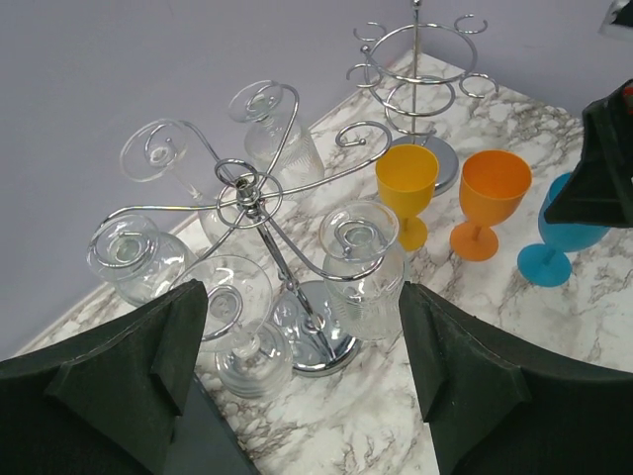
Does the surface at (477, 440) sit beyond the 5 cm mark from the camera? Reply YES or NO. YES
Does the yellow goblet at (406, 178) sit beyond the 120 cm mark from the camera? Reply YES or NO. NO
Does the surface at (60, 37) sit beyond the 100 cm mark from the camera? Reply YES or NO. NO
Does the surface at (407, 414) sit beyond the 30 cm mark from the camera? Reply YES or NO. YES
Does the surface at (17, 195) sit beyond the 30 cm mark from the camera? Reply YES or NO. YES
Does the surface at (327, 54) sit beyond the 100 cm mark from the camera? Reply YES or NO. NO
